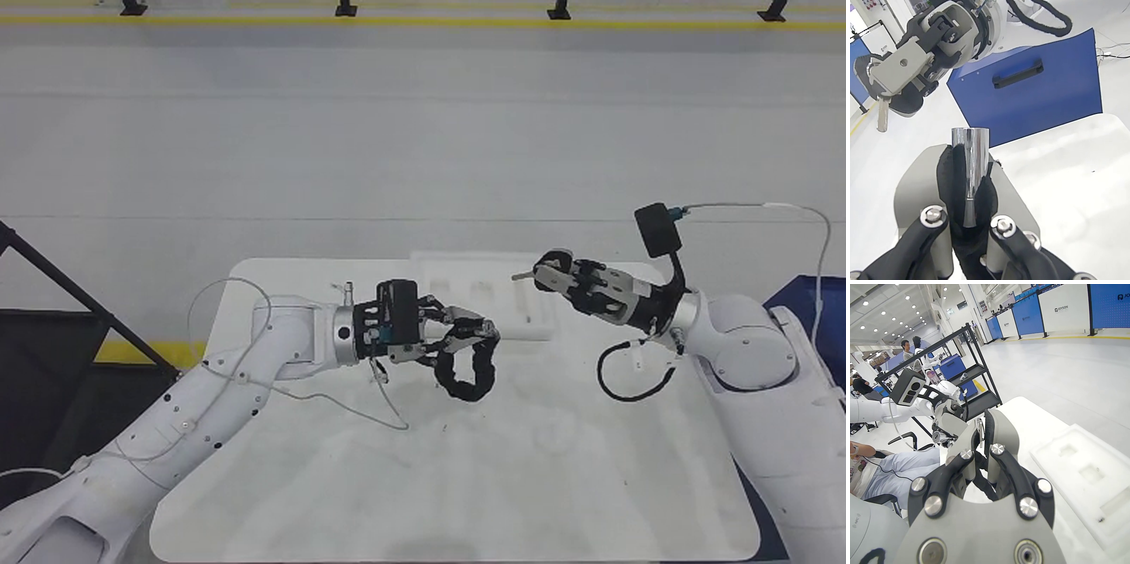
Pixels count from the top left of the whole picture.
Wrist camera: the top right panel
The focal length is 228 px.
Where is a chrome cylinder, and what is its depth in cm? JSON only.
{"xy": [970, 152], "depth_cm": 11.9}
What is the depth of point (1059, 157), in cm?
56.3
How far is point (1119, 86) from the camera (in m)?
1.634
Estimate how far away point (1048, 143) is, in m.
0.615
